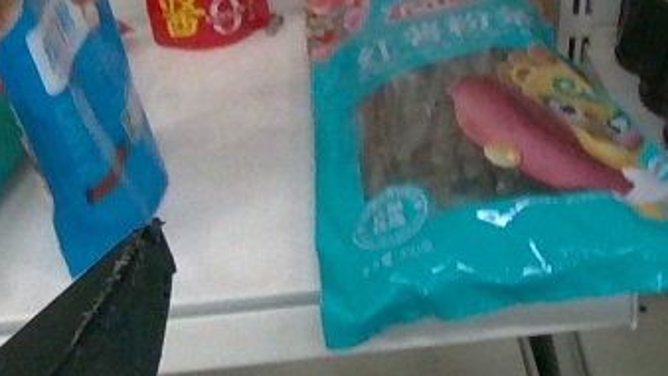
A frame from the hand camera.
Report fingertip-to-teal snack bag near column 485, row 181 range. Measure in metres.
about 0.315 m
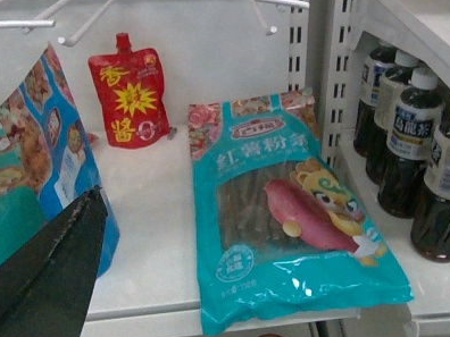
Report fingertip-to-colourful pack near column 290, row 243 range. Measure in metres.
about 0.390 m
